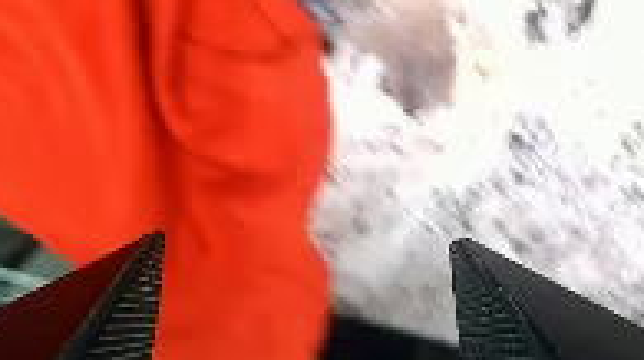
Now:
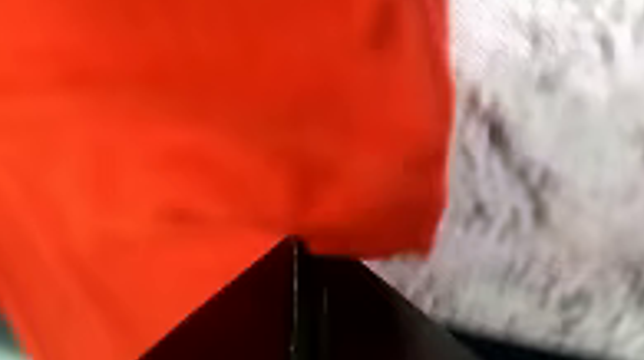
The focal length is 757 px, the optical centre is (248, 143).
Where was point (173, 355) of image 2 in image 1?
on the gripper
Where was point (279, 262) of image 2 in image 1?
on the gripper
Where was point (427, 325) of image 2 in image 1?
on the gripper
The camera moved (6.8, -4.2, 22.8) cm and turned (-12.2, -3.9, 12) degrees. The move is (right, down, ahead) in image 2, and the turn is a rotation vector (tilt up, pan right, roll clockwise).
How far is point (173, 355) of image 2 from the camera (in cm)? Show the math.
Same point in image 1: it moves with the camera, so can't triangulate
Depth by eye ≈ 10.6 cm
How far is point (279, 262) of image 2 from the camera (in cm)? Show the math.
Same point in image 1: it moves with the camera, so can't triangulate
Depth by eye ≈ 14.5 cm
